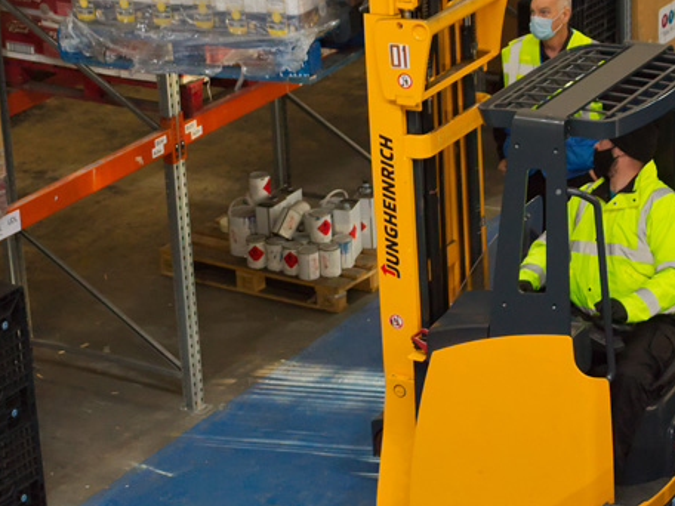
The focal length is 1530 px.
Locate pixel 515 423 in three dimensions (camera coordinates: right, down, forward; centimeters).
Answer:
(69, 66, 593)

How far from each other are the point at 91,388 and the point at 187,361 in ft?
2.54

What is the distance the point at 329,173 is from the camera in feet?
38.3

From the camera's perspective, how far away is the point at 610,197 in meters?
6.22

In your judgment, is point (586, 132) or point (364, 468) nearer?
point (586, 132)

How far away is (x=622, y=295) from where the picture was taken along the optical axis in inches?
243

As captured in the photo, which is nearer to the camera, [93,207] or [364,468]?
[364,468]

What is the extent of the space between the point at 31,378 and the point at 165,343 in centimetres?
187

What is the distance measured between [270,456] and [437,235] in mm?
1884

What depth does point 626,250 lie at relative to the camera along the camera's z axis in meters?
6.11

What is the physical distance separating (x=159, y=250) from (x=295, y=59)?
4.14m

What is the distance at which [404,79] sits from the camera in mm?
6081

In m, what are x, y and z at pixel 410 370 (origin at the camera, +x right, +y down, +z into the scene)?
(0.32, 0.51, 6.69)

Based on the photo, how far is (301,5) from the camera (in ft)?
21.6

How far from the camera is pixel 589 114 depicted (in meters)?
5.88

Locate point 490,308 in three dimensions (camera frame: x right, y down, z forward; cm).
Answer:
(59, 21, 592)

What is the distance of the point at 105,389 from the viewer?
28.8 ft

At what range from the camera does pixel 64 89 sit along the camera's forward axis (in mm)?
8161

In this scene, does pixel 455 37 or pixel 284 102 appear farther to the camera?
pixel 284 102

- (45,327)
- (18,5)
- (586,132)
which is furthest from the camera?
(45,327)

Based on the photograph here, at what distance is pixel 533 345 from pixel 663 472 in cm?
85

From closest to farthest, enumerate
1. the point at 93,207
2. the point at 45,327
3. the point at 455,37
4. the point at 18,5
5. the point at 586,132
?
the point at 586,132 < the point at 455,37 < the point at 18,5 < the point at 45,327 < the point at 93,207

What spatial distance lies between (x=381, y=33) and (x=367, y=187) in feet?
14.1
